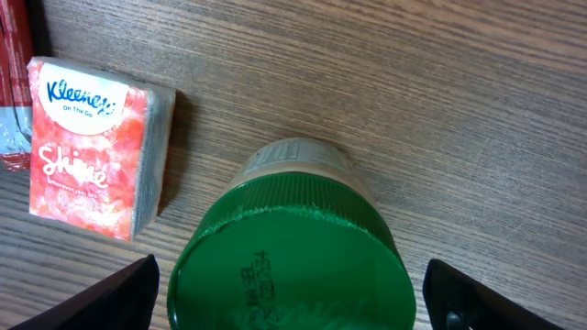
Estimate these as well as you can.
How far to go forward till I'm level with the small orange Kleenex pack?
0.046 meters

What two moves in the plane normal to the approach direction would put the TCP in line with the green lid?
0.000 meters left and 0.017 meters up

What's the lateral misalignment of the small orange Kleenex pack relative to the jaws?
0.085 meters left

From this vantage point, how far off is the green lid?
0.074 meters

